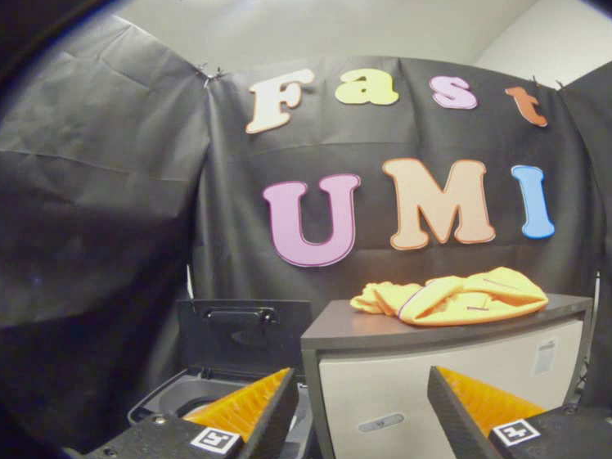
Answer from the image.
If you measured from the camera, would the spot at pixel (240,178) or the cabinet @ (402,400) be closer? cabinet @ (402,400)
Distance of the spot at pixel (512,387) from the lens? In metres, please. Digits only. 0.193
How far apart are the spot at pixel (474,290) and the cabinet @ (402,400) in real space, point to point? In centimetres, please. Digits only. 18.6
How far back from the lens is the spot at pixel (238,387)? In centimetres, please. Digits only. 52.1
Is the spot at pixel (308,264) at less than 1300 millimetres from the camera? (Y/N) Y
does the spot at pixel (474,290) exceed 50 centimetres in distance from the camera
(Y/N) N
